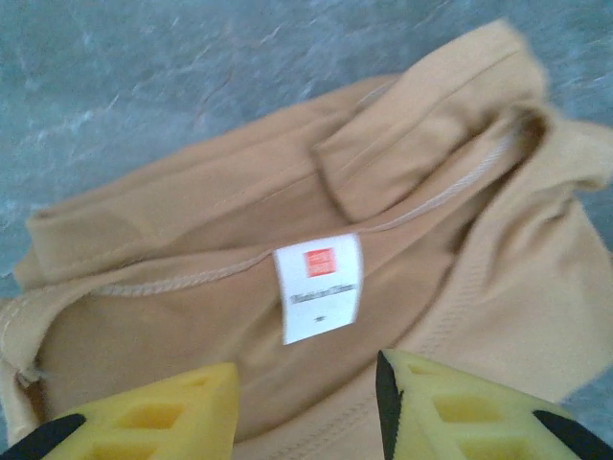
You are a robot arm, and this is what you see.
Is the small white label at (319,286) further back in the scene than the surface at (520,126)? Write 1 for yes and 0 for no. 0
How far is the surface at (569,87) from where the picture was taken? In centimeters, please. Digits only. 19
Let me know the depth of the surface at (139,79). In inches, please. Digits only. 5
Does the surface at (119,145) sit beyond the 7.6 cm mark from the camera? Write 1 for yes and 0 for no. 1
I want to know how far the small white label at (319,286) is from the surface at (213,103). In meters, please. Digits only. 0.08
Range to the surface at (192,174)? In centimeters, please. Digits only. 12
